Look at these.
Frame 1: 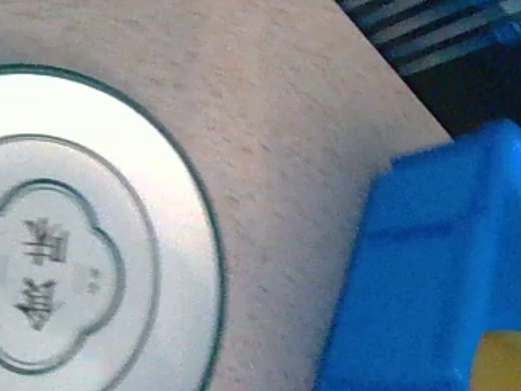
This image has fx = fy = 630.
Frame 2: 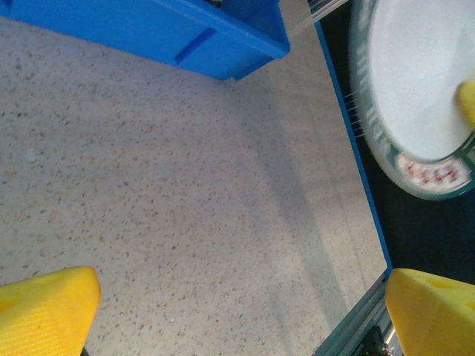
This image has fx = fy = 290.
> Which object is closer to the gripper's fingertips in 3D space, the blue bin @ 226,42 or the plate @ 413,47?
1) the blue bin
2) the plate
2)
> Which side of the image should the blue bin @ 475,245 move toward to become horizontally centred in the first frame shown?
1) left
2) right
1)
